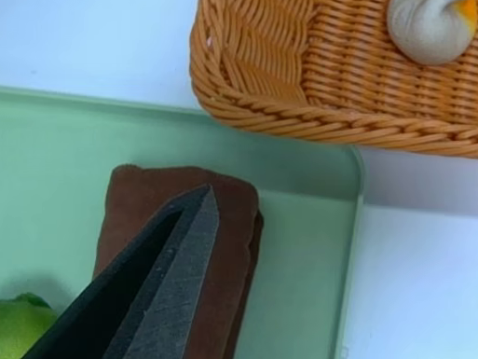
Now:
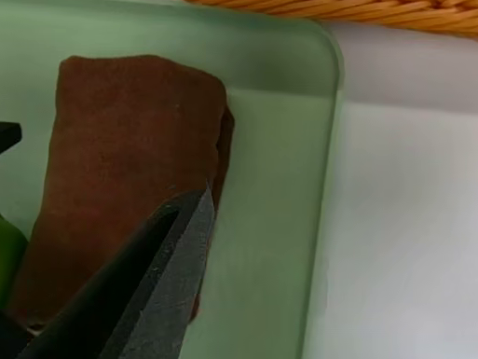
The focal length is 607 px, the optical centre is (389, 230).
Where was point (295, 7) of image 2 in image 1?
[330, 136]
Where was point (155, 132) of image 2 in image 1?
hidden
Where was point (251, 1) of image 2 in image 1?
[290, 129]
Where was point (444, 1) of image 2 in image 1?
[460, 134]
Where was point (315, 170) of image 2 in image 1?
[336, 266]
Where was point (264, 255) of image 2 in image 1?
[287, 344]
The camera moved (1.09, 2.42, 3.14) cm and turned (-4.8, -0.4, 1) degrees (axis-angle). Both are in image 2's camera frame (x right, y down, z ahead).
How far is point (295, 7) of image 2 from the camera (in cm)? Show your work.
Match in image 1: (330, 136)
Lens distortion: small
Without the rotation = (330, 136) rotated by (4.8, 0.4, -1) degrees = (331, 84)
Shift in y = 84 - 7 = 77 px
Pixels from centre = 84 - 230 = -146 px
Depth = (focal length × move down - pixels from centre × move ahead) / shift = (607 × 2.42 - (-146) × 3.14) / 77 = (1468.94 - (-458.44)) / 77 = 1927.38 / 77 = 25.0 cm
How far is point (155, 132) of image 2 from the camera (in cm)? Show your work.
Match in image 1: hidden, so can't triangulate
Depth ≈ 27.7 cm
